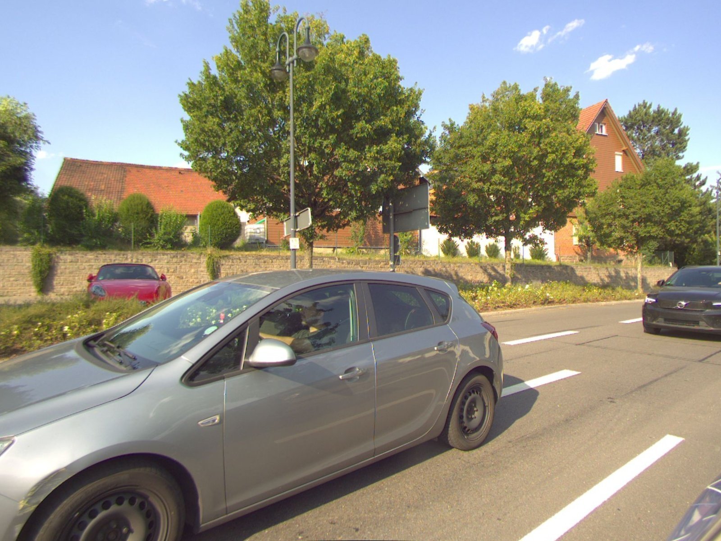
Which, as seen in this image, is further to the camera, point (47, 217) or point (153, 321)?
point (47, 217)

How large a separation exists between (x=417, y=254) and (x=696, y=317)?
20.3m

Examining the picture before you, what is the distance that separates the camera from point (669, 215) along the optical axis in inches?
891

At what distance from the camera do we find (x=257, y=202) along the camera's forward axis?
13383mm

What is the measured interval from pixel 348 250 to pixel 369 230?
2142 millimetres

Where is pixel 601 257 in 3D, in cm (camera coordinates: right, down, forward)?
(1939, -104, 3585)

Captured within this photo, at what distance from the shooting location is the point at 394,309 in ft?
12.5

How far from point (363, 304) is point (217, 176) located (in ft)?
35.7

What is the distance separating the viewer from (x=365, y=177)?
1200 centimetres

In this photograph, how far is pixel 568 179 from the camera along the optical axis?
16.8 metres

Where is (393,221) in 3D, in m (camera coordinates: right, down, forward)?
(1.13, -1.62, 15.20)

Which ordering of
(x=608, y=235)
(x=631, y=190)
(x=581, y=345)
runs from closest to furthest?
(x=581, y=345) < (x=631, y=190) < (x=608, y=235)

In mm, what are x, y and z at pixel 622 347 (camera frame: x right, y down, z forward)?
(4961, 1401, 8448)

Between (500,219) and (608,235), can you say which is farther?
(608,235)

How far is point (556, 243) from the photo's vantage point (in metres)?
34.1

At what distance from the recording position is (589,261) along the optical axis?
1244 inches

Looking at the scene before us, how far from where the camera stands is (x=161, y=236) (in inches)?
838

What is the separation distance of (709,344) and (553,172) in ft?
30.0

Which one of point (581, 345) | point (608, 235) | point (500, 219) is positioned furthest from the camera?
point (608, 235)

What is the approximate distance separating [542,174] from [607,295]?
7.08 metres

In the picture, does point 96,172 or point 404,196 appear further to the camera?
point 96,172

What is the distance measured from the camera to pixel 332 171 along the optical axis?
495 inches

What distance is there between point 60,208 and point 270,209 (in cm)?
1087
